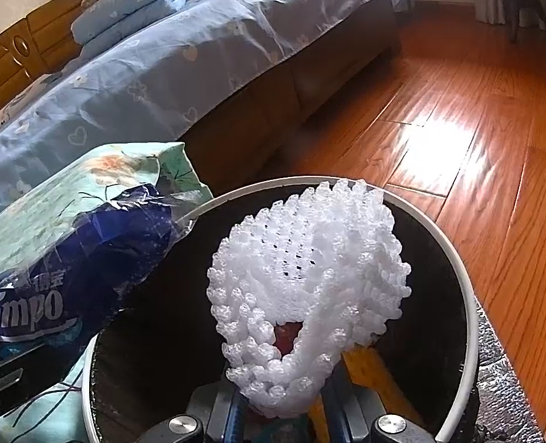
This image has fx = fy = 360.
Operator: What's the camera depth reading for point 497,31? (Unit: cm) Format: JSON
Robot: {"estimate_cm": 145.9}
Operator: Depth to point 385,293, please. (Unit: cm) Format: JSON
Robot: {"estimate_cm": 9.5}
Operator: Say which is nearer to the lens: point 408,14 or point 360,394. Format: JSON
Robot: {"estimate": "point 360,394"}
